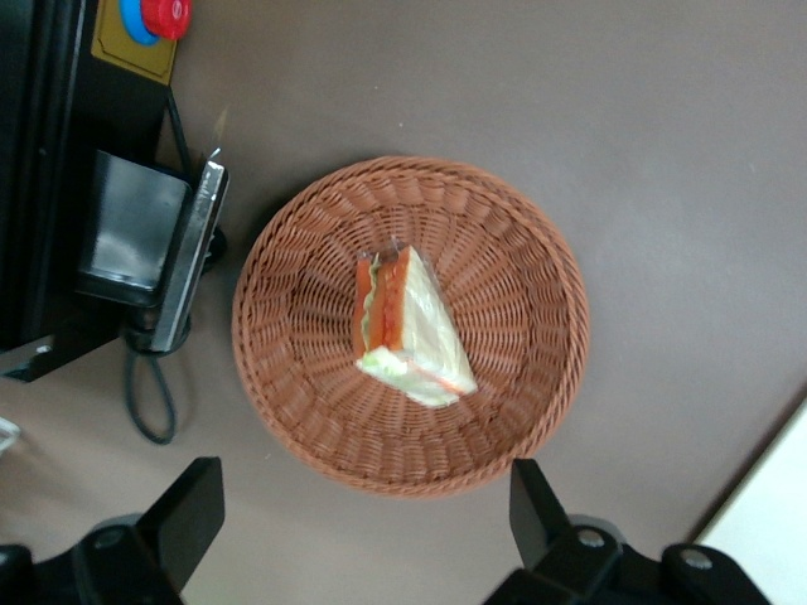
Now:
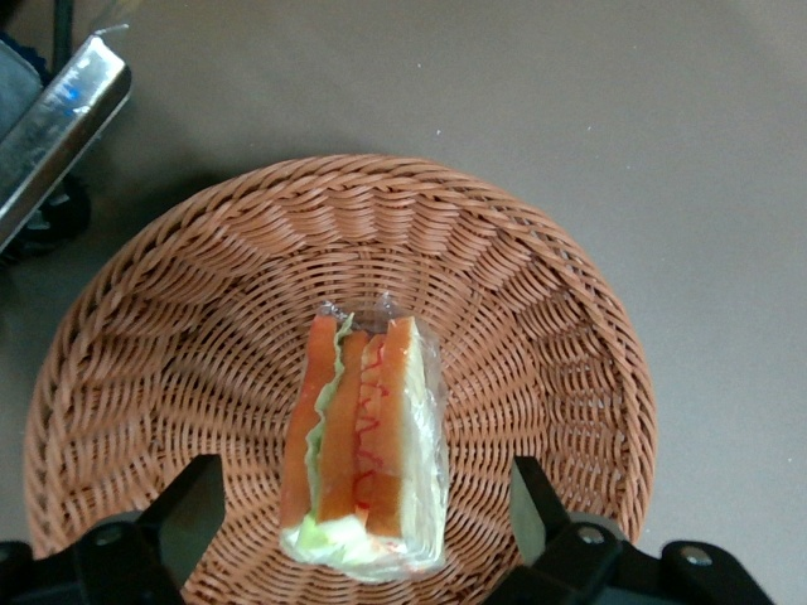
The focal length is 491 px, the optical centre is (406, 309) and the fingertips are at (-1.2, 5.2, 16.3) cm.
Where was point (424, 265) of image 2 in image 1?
[414, 212]
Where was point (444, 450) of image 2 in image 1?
[445, 316]
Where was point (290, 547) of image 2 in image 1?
[363, 369]
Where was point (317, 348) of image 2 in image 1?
[361, 278]
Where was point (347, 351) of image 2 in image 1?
[379, 276]
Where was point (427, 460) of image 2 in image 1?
[432, 321]
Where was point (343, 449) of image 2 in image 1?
[378, 321]
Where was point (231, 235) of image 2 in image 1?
[298, 230]
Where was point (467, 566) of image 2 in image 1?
[498, 388]
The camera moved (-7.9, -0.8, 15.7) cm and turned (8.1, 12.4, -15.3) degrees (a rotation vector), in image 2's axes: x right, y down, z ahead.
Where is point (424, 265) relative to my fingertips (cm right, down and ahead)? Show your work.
Match in image 1: (414, 212)
Lens distortion: small
Without the rotation = (414, 212) rotated by (-8.1, -12.4, 15.3) degrees = (325, 272)
Parallax in x = 325 - 424 = -99 px
Pixels from centre = 325 - 406 = -81 px
Depth = (focal length × move right - pixels from centre × move ahead) / parallax = (491 × (-7.9) - (-81) × 15.7) / (-99) = (-3878.9 - (-1271.7)) / (-99) = -2607.2 / (-99) = 26.3 cm
Right of the camera = (x - centre x) × depth / focal length = (424 - 406) × 26.3 / 491 = 1.0 cm
Down from the camera = (y - centre y) × depth / focal length = (265 - 309) × 26.3 / 491 = -2.4 cm
Offset = (right, down, depth) - fingertips = (1.0, -2.4, 26.3) - (-1.2, 5.2, 16.3) = (2.2, -7.6, 10.0) cm
If I closed now, would that point be between the fingertips? no
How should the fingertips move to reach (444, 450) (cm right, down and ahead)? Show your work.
Match in image 1: (445, 316)
Lens distortion: small
Without the rotation = (445, 316) rotated by (-8.1, -12.4, 15.3) degrees = (326, 382)
Parallax in x = 326 - 444 = -118 px
Pixels from centre = 326 - 406 = -80 px
Depth = (focal length × move right - pixels from centre × move ahead) / parallax = (491 × (-7.9) - (-80) × 15.7) / (-118) = (-3878.9 - (-1256)) / (-118) = -2622.9 / (-118) = 22.2 cm
Right of the camera = (x - centre x) × depth / focal length = (444 - 406) × 22.2 / 491 = 1.7 cm
Down from the camera = (y - centre y) × depth / focal length = (450 - 309) × 22.2 / 491 = 6.4 cm
Offset = (right, down, depth) - fingertips = (1.7, 6.4, 22.2) - (-1.2, 5.2, 16.3) = (2.9, 1.2, 5.9) cm
If I closed now, would that point be between the fingertips? no
